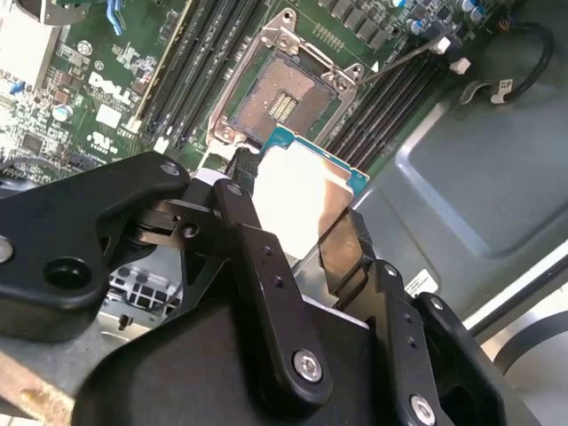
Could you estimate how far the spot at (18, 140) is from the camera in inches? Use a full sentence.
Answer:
The photo places the spot at (18, 140) at a depth of 9.3 inches.
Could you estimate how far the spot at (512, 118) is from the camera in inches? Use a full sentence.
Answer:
The photo places the spot at (512, 118) at a depth of 7.6 inches.
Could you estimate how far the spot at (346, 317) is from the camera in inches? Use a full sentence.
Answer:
The photo places the spot at (346, 317) at a depth of 3.7 inches.
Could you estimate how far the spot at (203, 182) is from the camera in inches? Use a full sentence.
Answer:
The photo places the spot at (203, 182) at a depth of 4.6 inches.
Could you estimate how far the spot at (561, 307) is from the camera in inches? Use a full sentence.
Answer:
The photo places the spot at (561, 307) at a depth of 7.4 inches.
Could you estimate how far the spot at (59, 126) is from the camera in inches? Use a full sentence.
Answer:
The photo places the spot at (59, 126) at a depth of 9.2 inches.
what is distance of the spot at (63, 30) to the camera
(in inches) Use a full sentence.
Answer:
The spot at (63, 30) lies at roughly 8.0 inches from the camera.
